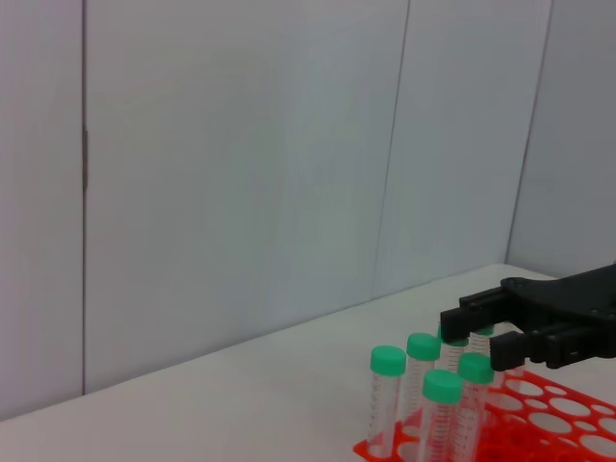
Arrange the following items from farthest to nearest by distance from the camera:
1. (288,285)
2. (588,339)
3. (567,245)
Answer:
1. (567,245)
2. (288,285)
3. (588,339)

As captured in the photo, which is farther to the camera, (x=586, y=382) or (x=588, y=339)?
(x=586, y=382)

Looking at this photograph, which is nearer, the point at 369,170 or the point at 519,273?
the point at 369,170

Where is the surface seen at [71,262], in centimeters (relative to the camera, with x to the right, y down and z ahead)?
(-17.7, 2.2, 45.5)

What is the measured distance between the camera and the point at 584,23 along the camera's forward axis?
2.916 ft

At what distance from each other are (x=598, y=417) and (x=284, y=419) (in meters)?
0.24

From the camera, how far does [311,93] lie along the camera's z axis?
23.17 inches

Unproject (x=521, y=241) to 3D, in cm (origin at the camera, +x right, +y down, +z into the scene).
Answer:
(37.0, 1.3, 99.5)

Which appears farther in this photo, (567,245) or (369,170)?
(567,245)

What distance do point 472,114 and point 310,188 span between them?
0.32 meters

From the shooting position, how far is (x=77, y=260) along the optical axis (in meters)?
0.46

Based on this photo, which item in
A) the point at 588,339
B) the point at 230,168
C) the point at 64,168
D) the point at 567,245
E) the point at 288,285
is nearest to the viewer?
the point at 588,339

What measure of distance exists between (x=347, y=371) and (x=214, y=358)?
0.432 feet

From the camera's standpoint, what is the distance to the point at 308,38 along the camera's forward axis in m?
0.57

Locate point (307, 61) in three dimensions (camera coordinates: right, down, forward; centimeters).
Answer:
(0.6, -16.8, 57.4)

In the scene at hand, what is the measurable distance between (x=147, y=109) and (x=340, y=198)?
263 mm

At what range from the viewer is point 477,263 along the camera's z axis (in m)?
0.95

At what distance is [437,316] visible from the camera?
0.74 m

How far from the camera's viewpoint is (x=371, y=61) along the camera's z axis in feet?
2.10

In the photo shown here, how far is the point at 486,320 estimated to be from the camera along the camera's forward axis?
1.237 ft

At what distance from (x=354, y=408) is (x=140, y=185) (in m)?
0.26

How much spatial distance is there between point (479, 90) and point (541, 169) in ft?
0.73

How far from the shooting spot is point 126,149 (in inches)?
18.23
